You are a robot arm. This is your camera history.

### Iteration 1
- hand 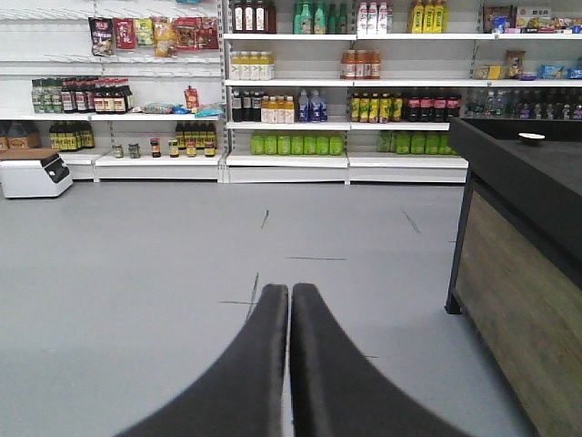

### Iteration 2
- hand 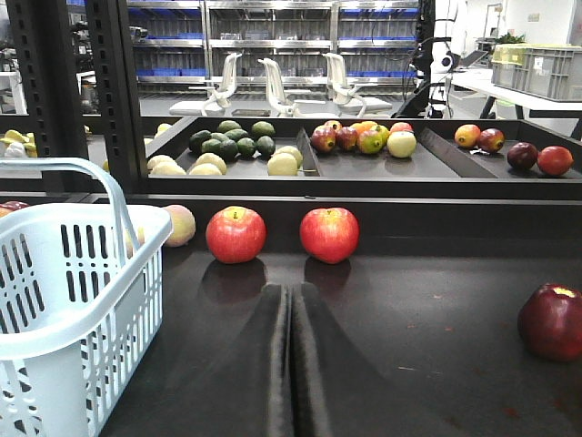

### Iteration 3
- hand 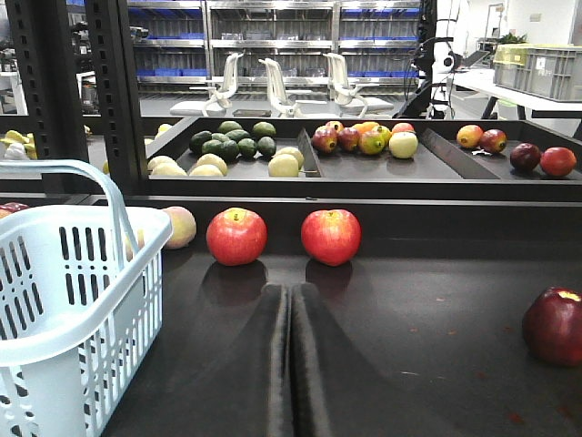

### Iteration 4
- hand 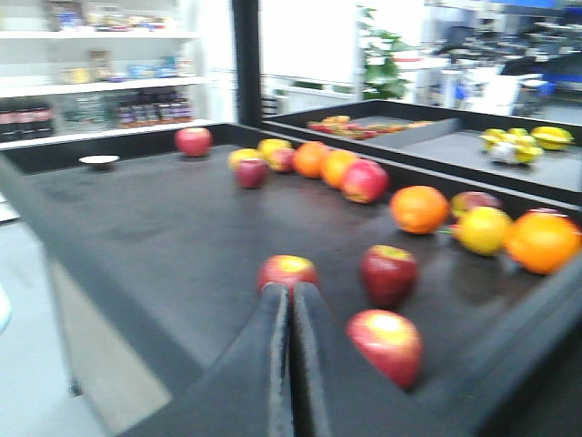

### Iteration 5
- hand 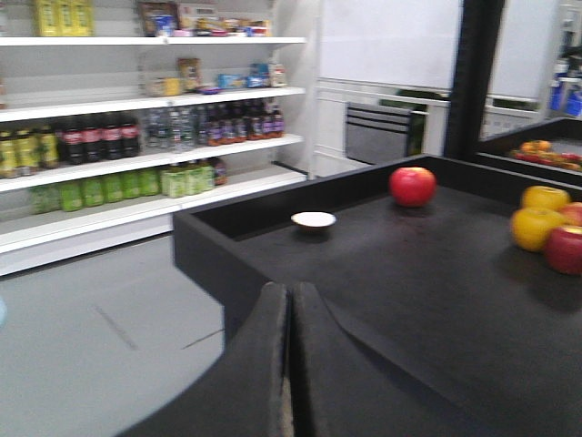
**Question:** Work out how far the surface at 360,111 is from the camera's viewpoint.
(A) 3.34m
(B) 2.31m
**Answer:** B

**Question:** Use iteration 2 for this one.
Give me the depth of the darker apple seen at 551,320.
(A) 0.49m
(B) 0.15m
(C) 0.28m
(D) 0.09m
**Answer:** A

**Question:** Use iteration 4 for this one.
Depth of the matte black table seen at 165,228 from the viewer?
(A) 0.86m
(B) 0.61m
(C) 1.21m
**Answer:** A

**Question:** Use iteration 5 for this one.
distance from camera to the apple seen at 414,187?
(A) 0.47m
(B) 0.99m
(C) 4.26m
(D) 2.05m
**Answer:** B

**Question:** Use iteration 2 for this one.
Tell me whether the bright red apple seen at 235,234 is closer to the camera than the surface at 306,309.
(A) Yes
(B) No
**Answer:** B

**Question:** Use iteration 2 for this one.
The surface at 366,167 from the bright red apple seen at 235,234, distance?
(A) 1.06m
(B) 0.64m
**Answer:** B

